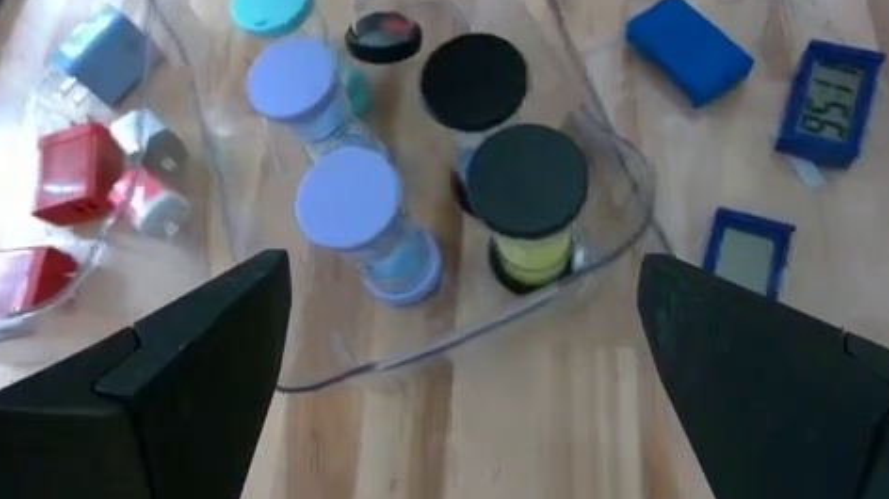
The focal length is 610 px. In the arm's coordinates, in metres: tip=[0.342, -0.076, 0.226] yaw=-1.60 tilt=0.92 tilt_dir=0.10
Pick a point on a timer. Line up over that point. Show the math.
Timer: at (829, 102)
Where the gripper would land: (509, 461)
Gap right in the image ≈ 0.174 m
Gap up in the image ≈ 0.155 m
Image right, in the arm's axes = (cos(yaw), sin(yaw)) = (cos(-1.60), sin(-1.60)) = (-0.029, -1.000)
Image up, in the arm's axes = (-sin(yaw), cos(yaw)) = (1.000, -0.029)
Move = gap right × image right + gap up × image up = 0.174 × (-0.029, -1.000) + 0.155 × (1.000, -0.029) = (0.150, -0.178) m
Goal = tip + move = (0.342, -0.076) + (0.150, -0.178) = (0.492, -0.254) m
Length of the move = √(0.150² + (-0.178)²) = 0.233 m
Lined up before the move (within 0.02 m)? 0.233 ≥ 0.02, so no
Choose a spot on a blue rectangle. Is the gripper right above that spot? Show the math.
Blue rectangle: at (829, 151)
Where the gripper would land: (509, 461)
Gap right in the image ≈ 0.167 m
Gap up in the image ≈ 0.129 m
Image right, in the arm's axes = (cos(yaw), sin(yaw)) = (cos(-1.60), sin(-1.60)) = (-0.029, -1.000)
Image up, in the arm's axes = (-sin(yaw), cos(yaw)) = (1.000, -0.029)
Move = gap right × image right + gap up × image up = 0.167 × (-0.029, -1.000) + 0.129 × (1.000, -0.029) = (0.124, -0.171) m
Goal = tip + move = (0.342, -0.076) + (0.124, -0.171) = (0.466, -0.247) m
Length of the move = √(0.124² + (-0.171)²) = 0.211 m
Lined up (within 0.02 m)? 0.211 ≥ 0.02, so no
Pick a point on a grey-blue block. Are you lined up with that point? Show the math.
Grey-blue block: at (106, 57)
Where the gripper would land: (509, 461)
Gap right in the image ≈ -0.244 m
Gap up in the image ≈ 0.244 m
Image right, in the arm's axes = (cos(yaw), sin(yaw)) = (cos(-1.60), sin(-1.60)) = (-0.029, -1.000)
Image up, in the arm's axes = (-sin(yaw), cos(yaw)) = (1.000, -0.029)
Move = gap right × image right + gap up × image up = -0.244 × (-0.029, -1.000) + 0.244 × (1.000, -0.029) = (0.251, 0.237) m
Goal = tip + move = (0.342, -0.076) + (0.251, 0.237) = (0.593, 0.161) m
Length of the move = √(0.251² + 0.237²) = 0.345 m
Lined up (within 0.02 m)? 0.345 ≥ 0.02, so no
